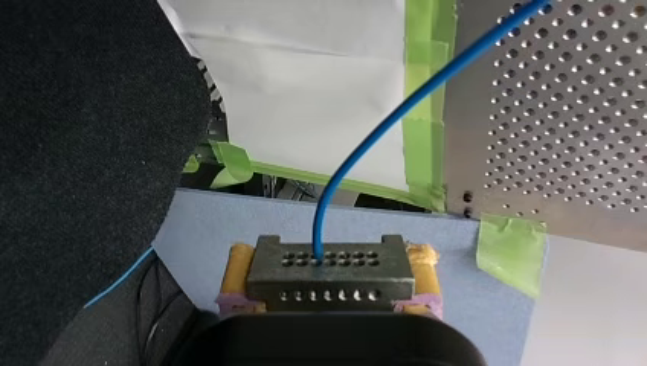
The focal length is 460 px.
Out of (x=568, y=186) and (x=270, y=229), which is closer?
(x=568, y=186)

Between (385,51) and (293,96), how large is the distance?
0.14 m

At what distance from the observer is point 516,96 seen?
408 millimetres

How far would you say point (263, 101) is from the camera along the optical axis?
1.846 ft

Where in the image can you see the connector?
[331,275]

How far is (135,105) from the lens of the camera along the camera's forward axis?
51.8 centimetres

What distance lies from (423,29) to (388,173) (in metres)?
0.20

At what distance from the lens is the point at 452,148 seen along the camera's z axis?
487 mm

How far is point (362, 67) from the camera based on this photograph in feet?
1.49

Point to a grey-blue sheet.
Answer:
(222, 221)

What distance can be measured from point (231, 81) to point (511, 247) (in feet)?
1.31

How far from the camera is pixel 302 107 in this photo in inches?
21.06

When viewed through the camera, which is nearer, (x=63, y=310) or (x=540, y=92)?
(x=540, y=92)

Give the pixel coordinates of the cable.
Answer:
(366, 145)

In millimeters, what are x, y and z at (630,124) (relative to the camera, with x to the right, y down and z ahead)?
(258, -60, 388)

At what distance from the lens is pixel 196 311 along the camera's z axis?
1.02 m

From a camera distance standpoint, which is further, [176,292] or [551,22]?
[176,292]

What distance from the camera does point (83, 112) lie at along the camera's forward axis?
460mm

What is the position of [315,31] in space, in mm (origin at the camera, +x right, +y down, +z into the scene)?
(-10, -159, 445)

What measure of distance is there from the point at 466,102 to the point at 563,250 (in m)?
0.25
